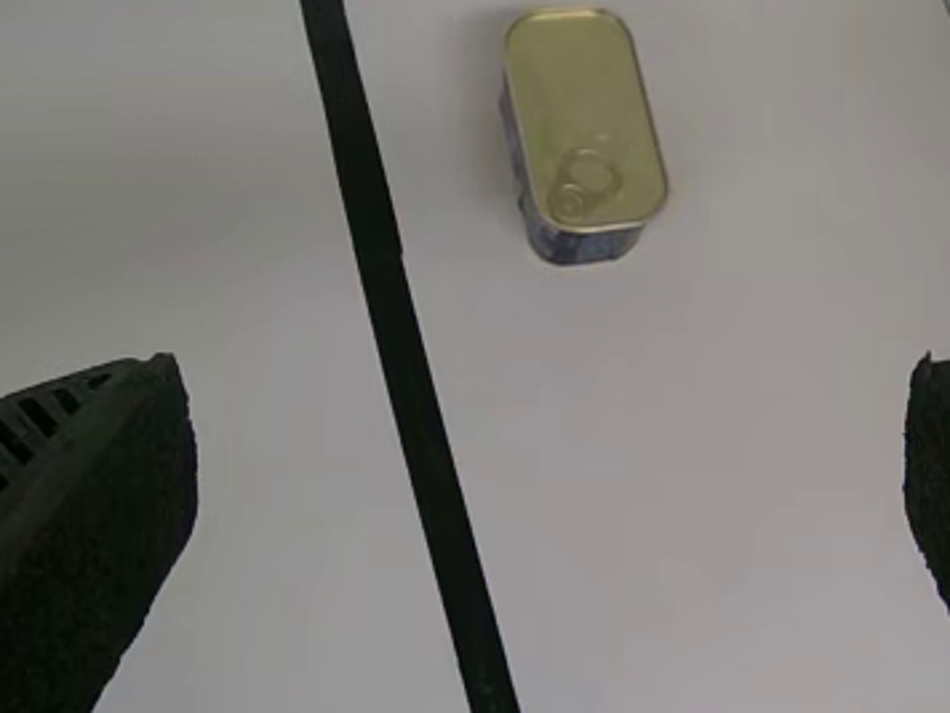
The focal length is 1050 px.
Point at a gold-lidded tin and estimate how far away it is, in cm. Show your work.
Pixel: (575, 102)
Endpoints: (511, 146), (653, 120)
Size in the image = √((653 - 511)² + (146 - 120)²) = 144 px
Physical size ≈ 5.9 cm
Distance from the camera = focal length · physical size / size in the image = 1050 · 5.9 / 144 = 43.0 cm
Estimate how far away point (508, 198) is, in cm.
46.0
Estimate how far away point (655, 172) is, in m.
0.427
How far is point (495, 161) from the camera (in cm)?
46.6
